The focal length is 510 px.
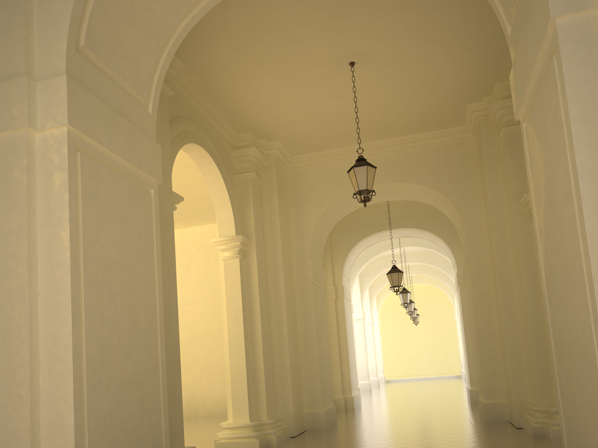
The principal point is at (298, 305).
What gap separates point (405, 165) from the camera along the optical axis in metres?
12.0

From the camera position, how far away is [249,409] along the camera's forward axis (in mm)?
10183

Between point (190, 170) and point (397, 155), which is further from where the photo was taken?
point (190, 170)

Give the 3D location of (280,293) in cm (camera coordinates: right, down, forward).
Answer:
(-42, -28, 1140)

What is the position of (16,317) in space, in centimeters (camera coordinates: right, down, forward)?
(-217, 9, 393)

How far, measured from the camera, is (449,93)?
32.9 feet

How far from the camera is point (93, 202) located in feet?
14.2

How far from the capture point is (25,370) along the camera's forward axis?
3.86 m

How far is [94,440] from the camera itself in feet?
13.2

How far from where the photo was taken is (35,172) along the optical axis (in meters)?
4.12

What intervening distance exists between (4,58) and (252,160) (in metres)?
7.02

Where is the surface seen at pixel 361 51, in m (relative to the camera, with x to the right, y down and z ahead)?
(1.04, -4.20, 8.44)

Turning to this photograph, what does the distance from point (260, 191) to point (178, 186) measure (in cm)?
369

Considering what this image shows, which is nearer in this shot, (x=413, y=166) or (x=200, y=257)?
(x=413, y=166)

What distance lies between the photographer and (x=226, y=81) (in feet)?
29.6

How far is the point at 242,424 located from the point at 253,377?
3.38ft

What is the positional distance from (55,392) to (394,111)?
355 inches

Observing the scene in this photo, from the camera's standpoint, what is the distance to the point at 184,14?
531cm

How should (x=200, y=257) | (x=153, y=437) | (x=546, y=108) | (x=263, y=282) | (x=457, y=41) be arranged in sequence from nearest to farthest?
1. (x=546, y=108)
2. (x=153, y=437)
3. (x=457, y=41)
4. (x=263, y=282)
5. (x=200, y=257)

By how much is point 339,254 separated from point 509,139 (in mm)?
7711

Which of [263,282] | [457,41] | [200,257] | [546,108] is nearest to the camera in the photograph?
[546,108]

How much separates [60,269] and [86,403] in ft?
3.51
